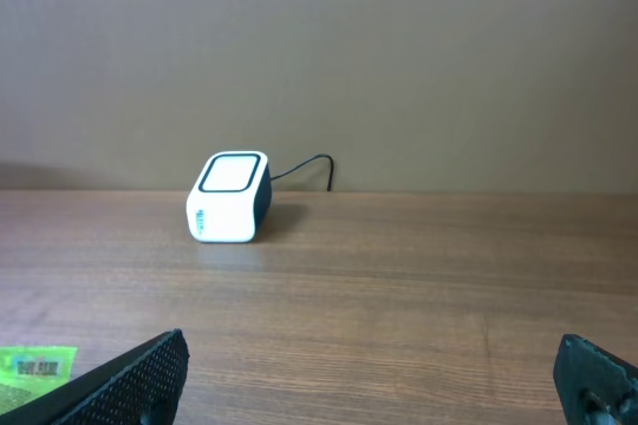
(1) Please report the distance between the lens and the green snack packet.
A) 48 centimeters B) 29 centimeters
Solution: B
(2) How far should you strafe to line up with the green snack packet?
A) left 26 centimeters B) right 26 centimeters
Solution: A
